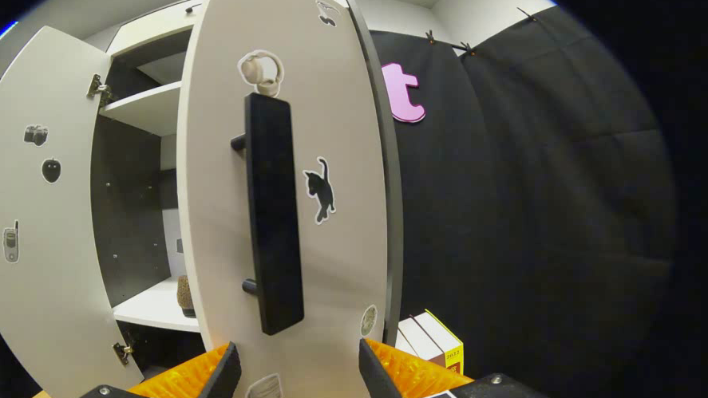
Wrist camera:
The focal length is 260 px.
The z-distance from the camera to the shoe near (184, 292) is 13in.
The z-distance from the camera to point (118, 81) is 13in.
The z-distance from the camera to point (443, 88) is 37in.
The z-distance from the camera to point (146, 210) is 19in.
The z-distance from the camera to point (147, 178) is 19in.
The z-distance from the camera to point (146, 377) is 11in.
